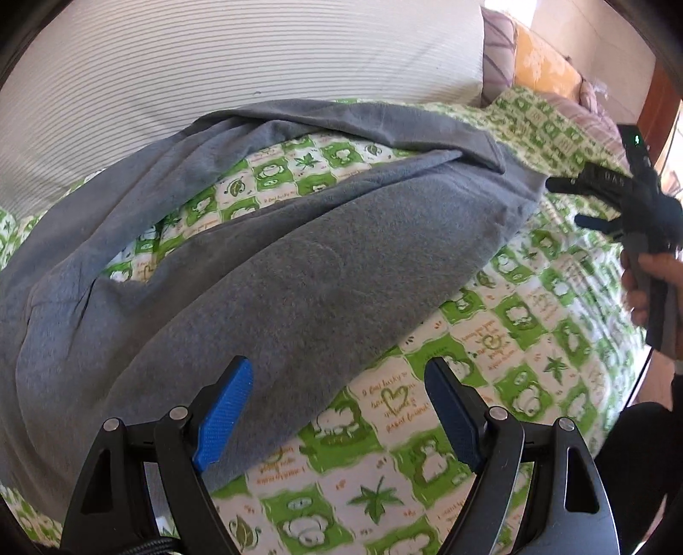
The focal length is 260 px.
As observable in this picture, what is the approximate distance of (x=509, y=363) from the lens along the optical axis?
14.0cm

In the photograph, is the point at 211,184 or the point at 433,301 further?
the point at 211,184

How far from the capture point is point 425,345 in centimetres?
15.0

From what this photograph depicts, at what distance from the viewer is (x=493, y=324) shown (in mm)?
156

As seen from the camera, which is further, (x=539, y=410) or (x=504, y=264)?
(x=504, y=264)

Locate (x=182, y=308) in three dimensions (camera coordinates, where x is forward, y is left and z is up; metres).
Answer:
(0.165, 0.112, -0.015)

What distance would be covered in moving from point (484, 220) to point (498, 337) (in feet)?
0.350

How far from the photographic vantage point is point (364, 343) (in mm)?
146

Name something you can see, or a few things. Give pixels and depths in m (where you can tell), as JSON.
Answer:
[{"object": "green-and-white checked quilt", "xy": [503, 323], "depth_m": 0.156}, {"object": "purple-patterned cushion", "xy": [496, 51]}, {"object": "gray pants", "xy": [298, 273], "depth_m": 0.159}]

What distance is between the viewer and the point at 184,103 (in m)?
0.262

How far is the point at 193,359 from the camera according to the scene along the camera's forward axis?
0.441 ft

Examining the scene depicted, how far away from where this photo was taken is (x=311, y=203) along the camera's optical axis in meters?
0.199

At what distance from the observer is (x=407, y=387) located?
5.41 inches

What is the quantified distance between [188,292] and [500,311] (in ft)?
0.742

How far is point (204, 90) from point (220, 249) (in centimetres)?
28.6

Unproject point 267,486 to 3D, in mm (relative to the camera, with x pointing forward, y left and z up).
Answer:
(109, 38, -107)

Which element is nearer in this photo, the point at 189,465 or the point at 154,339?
the point at 189,465

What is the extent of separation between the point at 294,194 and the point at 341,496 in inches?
9.31
